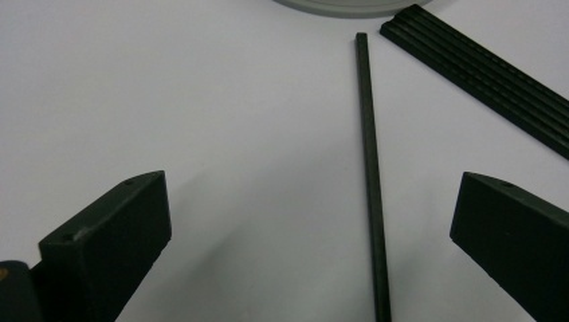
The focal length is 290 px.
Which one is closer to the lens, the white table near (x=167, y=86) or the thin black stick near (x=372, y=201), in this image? The thin black stick
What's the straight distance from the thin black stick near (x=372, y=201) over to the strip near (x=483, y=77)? ~9.4 centimetres
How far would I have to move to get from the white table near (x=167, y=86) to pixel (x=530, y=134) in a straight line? ~18.1 centimetres
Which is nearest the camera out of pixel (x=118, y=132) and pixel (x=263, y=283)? Pixel (x=263, y=283)
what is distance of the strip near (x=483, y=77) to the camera ~14.9 centimetres
